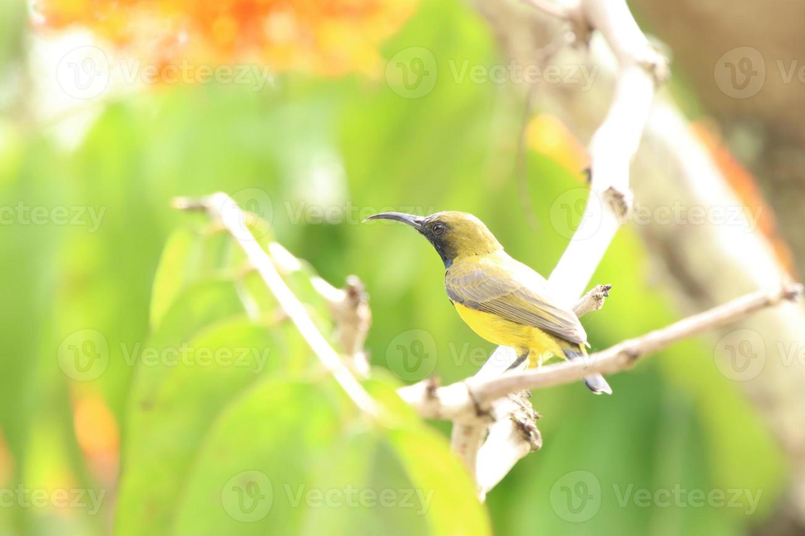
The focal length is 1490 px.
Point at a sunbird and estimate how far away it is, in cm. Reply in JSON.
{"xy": [500, 293], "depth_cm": 54.2}
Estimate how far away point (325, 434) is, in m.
0.584
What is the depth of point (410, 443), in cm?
54.6
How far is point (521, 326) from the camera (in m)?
0.541
